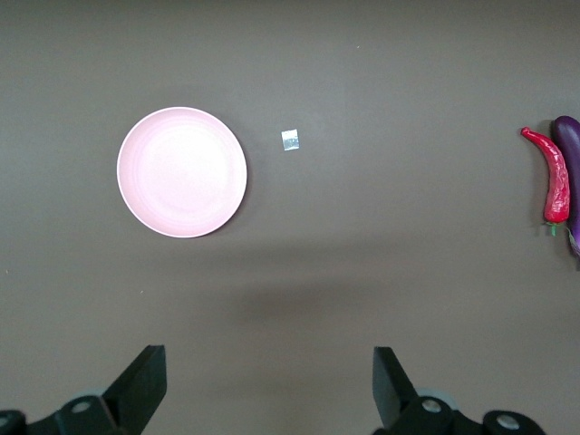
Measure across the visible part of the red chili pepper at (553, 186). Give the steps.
Real size ≈ 14.5 cm
Endpoints: (539, 133), (563, 221)
Size in the image = √((563 - 539)² + (221 - 133)²) = 91 px
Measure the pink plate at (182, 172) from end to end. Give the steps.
Real size ≈ 19.7 cm
Endpoints: (181, 107), (181, 236)
Size in the image = 236 - 107 = 129 px
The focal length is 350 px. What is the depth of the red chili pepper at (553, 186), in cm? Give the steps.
Depth = focal length × real size / size in the image = 350 × 14.5 / 91 = 55.8 cm
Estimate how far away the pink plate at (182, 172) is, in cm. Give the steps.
Depth = focal length × real size / size in the image = 350 × 19.7 / 129 = 53.4 cm
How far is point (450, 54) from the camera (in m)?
0.538
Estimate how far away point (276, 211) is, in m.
0.565
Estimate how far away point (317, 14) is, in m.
0.531
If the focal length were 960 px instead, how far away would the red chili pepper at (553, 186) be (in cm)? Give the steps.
Depth = focal length × real size / size in the image = 960 × 14.5 / 91 = 153.0 cm
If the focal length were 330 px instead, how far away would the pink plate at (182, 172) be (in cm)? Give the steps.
Depth = focal length × real size / size in the image = 330 × 19.7 / 129 = 50.4 cm
